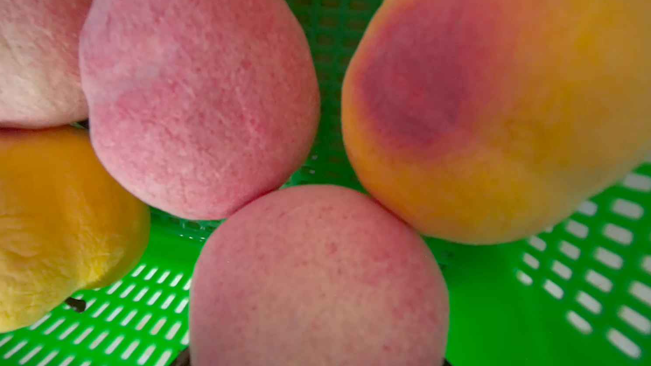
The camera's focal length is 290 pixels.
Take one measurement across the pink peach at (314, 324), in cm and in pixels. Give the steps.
True span ≈ 6.8 cm
Opposite edges: (190, 324), (447, 324)
Span in the image = 447 − 190 = 257 px
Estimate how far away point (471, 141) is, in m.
0.066
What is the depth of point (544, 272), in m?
0.100
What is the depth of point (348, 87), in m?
0.081
